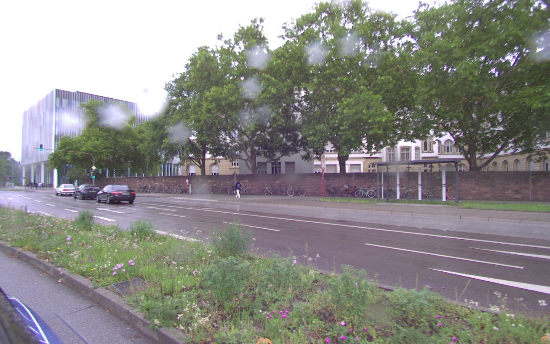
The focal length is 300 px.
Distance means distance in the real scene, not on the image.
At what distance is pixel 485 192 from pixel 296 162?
23.2 meters

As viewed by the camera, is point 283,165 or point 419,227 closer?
point 419,227

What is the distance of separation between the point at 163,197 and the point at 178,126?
27.9 ft

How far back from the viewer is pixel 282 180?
101ft

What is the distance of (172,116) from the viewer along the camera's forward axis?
36028 millimetres

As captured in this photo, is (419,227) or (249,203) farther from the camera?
(249,203)

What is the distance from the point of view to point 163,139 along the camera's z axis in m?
33.1

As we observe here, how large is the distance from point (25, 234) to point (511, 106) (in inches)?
1024

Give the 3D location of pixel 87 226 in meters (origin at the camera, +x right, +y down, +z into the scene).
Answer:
(-5.17, 1.45, 8.31)

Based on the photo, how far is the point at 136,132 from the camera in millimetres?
51959

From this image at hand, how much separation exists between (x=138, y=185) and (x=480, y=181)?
41.8m

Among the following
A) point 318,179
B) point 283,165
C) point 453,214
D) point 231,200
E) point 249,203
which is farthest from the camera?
point 283,165

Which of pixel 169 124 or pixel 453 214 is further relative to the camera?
pixel 169 124

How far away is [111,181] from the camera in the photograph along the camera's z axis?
4938 centimetres

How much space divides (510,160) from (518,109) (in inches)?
1414

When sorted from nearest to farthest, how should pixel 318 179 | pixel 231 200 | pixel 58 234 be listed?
pixel 58 234 → pixel 231 200 → pixel 318 179

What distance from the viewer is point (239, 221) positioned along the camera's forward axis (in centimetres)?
1248

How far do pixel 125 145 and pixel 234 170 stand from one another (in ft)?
62.6

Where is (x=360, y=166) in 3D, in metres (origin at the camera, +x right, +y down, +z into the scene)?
(16.07, -0.94, 56.77)

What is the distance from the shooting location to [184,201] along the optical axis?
2901cm

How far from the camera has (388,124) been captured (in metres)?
22.3

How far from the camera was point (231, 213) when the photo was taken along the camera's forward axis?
16.5 m

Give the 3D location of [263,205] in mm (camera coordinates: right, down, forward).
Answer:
(-816, 2316, 21631)
